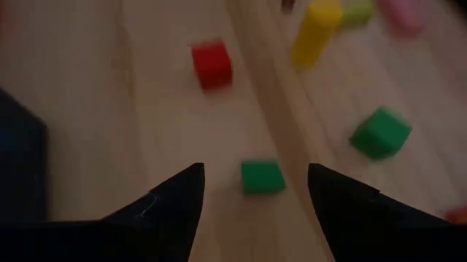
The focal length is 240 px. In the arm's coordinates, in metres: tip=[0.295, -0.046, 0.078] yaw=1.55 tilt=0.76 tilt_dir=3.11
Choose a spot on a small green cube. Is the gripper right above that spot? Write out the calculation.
Small green cube: at (262, 177)
Going straight down, the gripper lands at: (249, 195)
Error right in the picture ~ 0.010 m
Error up in the picture ~ 0.012 m
Picture right, in the arm's axes = (cos(yaw), sin(yaw)) = (cos(1.55), sin(1.55)) = (0.021, 1.000)
Picture up, in the arm's axes = (-sin(yaw), cos(yaw)) = (-1.000, 0.021)
Move = error right * picture right + error up * picture up = 0.010 * (0.021, 1.000) + 0.012 * (-1.000, 0.021) = (-0.012, 0.010) m
New position = tip + move = (0.295, -0.046) + (-0.012, 0.010) = (0.283, -0.036) m
Length of the move = sqrt((-0.012)**2 + 0.010**2) = 0.016 m
Lined up (within 0.02 m)? 0.016 < 0.02, so yes
